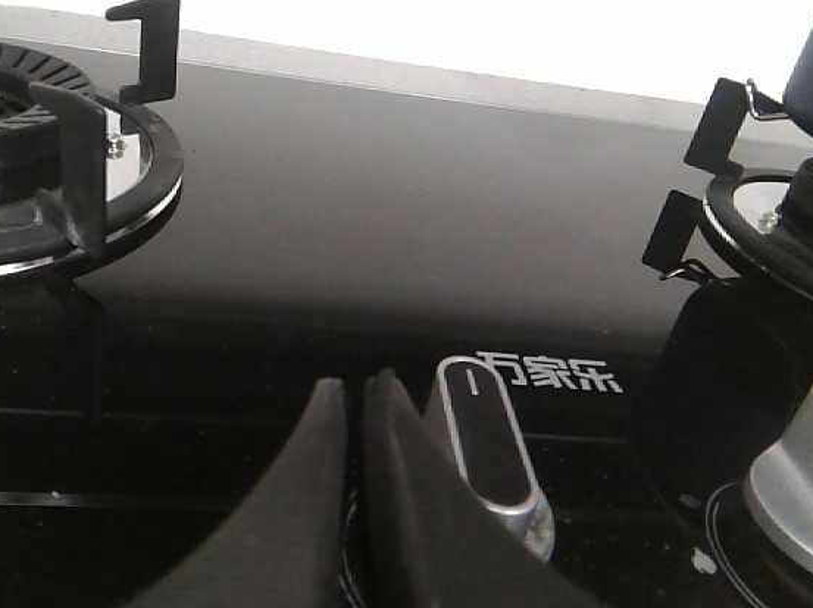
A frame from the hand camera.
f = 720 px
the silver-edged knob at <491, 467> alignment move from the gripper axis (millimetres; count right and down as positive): (27, 26)
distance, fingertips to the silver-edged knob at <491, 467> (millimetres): 45
